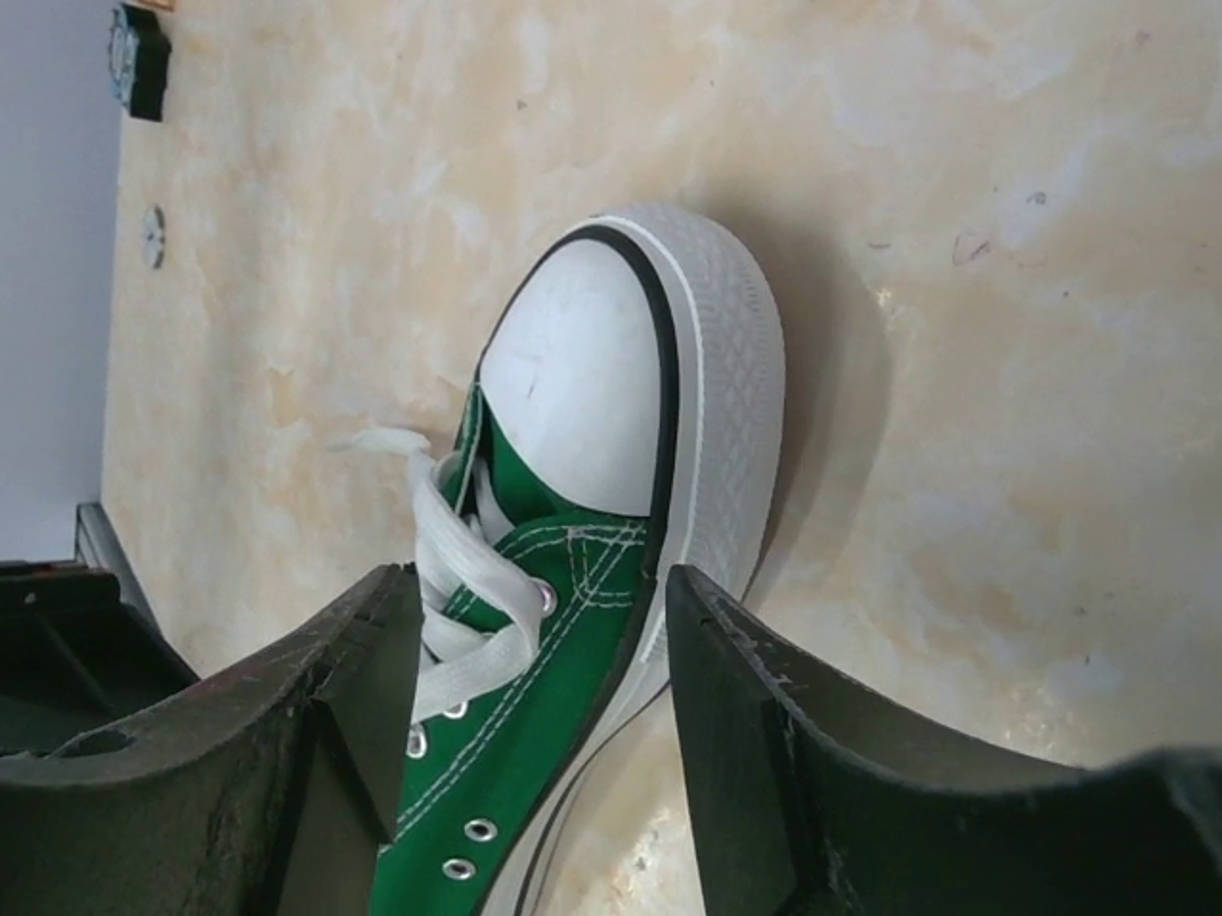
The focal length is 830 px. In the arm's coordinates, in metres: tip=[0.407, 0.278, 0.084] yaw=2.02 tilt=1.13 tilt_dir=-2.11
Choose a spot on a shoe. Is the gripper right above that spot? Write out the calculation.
Shoe: at (601, 482)
Where the gripper would land: (647, 565)
Offset right in the image: about -0.006 m
Offset up in the image: about 0.016 m
Image right, in the arm's axes = (cos(yaw), sin(yaw)) = (cos(2.02), sin(2.02)) = (-0.434, 0.901)
Image up, in the arm's axes = (-sin(yaw), cos(yaw)) = (-0.901, -0.434)
Move = offset right * image right + offset up * image up = -0.006 * (-0.434, 0.901) + 0.016 * (-0.901, -0.434) = (-0.012, -0.012) m
New position = tip + move = (0.407, 0.278) + (-0.012, -0.012) = (0.395, 0.266) m
Distance to move = sqrt((-0.012)^2 + (-0.012)^2) = 0.017 m
Lined up (within 0.02 m)? 0.017 < 0.02, so yes
